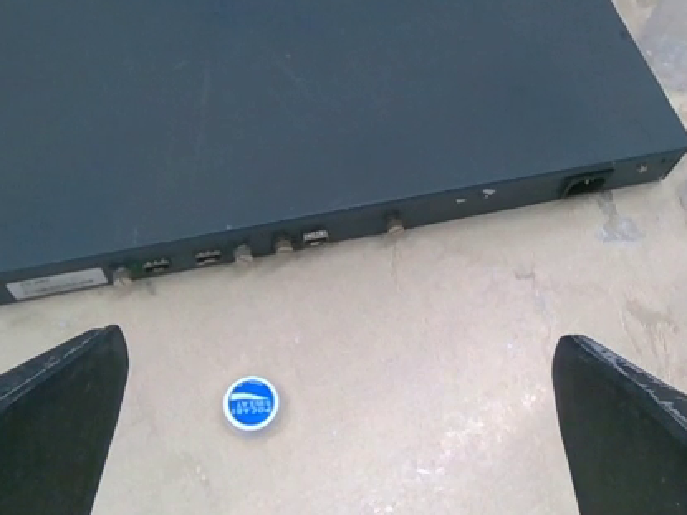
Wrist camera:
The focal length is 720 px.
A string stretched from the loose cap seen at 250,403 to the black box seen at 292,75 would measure 204 millimetres.
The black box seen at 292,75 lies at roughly 450 millimetres from the camera.
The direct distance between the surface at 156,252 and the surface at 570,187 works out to 257 millimetres.
